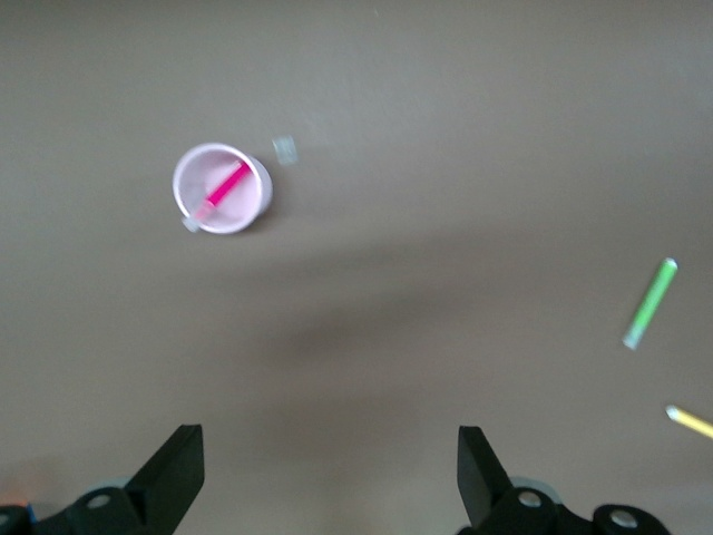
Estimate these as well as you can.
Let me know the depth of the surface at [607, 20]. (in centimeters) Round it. 52 centimeters
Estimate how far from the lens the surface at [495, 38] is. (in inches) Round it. 20 inches
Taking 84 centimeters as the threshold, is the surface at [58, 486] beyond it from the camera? no
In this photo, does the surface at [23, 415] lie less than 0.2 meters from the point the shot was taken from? no
